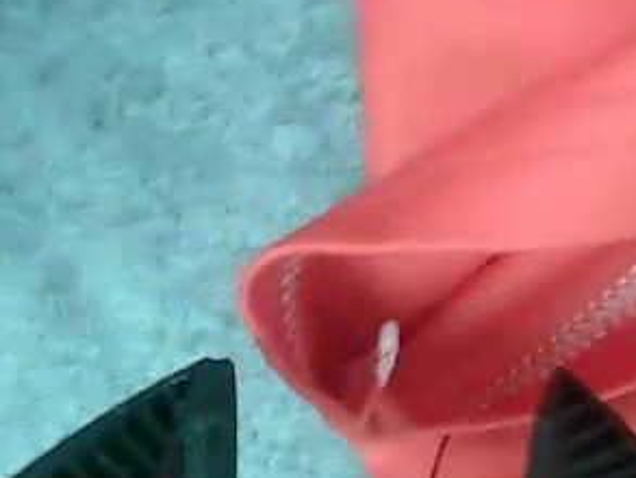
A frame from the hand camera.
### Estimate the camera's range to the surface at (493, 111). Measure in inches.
5.4

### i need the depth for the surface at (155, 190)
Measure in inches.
6.5

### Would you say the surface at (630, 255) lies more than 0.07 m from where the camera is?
Yes.

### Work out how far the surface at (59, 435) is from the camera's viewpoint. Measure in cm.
20.1

